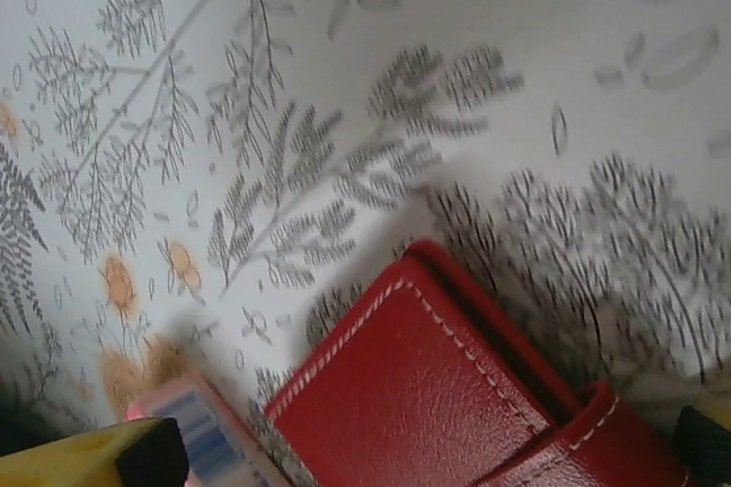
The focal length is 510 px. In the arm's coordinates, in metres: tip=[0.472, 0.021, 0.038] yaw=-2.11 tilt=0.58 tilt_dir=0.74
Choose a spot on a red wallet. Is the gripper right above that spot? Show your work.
Red wallet: pixel (433, 428)
Where the gripper would land: (446, 421)
Offset right in the image ~ -0.002 m
Offset up in the image ~ -0.002 m
Image right, in the arm's axes = (cos(yaw), sin(yaw)) = (cos(-2.11), sin(-2.11)) = (-0.513, -0.858)
Image up, in the arm's axes = (-sin(yaw), cos(yaw)) = (0.858, -0.513)
Move = offset right * image right + offset up * image up = -0.002 * (-0.513, -0.858) + (-0.002) * (0.858, -0.513) = (-0.001, 0.003) m
Goal = tip + move = (0.472, 0.021) + (-0.001, 0.003) = (0.471, 0.024) m
Distance to move = sqrt((-0.001)**2 + 0.003**2) = 0.003 m
Lined up (within 0.02 m)? 0.003 < 0.02, so yes
